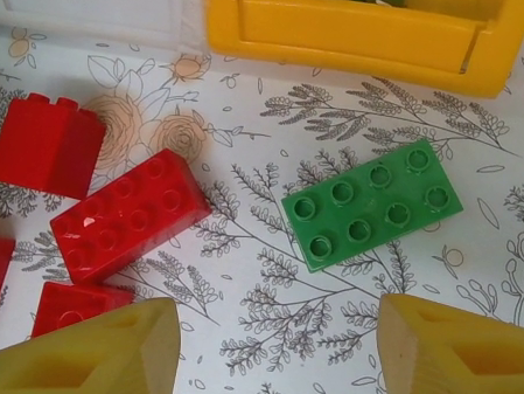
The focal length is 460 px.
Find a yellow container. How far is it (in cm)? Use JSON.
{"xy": [351, 34], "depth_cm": 17.6}
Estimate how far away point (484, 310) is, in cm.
17.7
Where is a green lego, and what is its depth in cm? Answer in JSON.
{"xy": [372, 202], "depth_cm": 17.7}
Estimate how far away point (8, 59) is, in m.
0.254
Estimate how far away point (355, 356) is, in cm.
18.2
